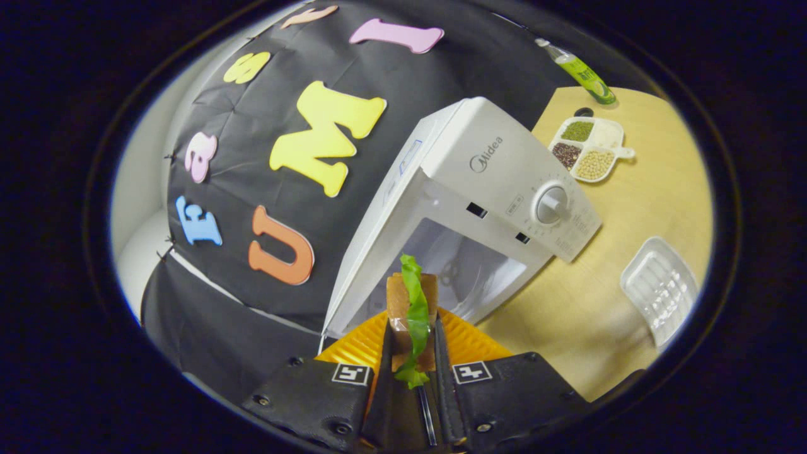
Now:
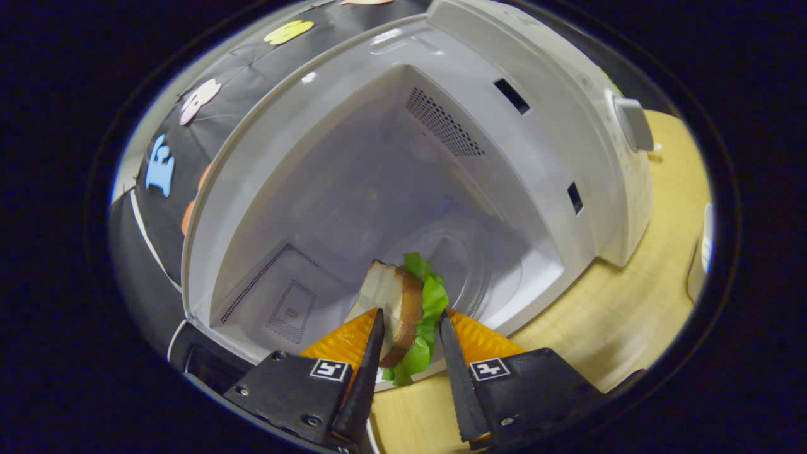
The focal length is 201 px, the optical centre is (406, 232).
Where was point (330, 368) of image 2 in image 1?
on the gripper
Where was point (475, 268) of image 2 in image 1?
[485, 261]
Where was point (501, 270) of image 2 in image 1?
[497, 263]
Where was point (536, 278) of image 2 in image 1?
[514, 269]
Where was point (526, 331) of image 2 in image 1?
[516, 297]
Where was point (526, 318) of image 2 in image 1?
[513, 290]
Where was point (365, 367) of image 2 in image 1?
on the gripper
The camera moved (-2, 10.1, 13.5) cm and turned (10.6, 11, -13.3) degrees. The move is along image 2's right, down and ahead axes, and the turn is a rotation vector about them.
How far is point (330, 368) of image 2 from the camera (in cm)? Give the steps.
Match in image 1: it moves with the camera, so can't triangulate
Depth ~ 5.9 cm
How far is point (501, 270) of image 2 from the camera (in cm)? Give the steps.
Match in image 1: (497, 263)
Lens distortion: too large to triangulate
Depth ~ 16.8 cm
